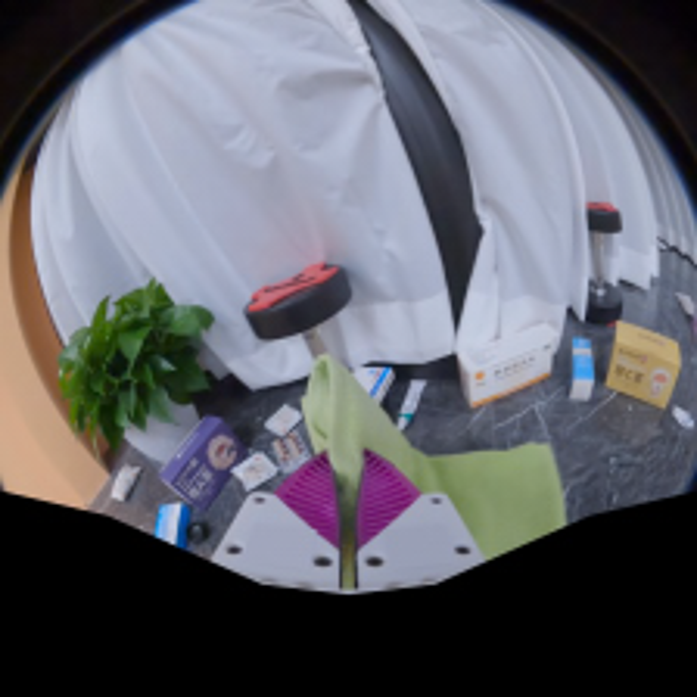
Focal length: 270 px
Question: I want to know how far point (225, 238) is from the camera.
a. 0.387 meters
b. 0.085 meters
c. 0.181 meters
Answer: a

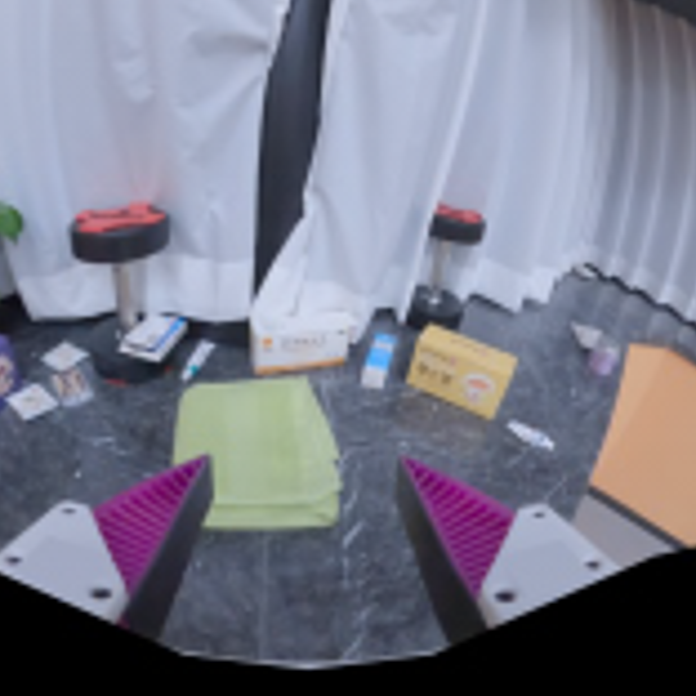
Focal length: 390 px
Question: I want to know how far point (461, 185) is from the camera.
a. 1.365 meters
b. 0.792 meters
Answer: b

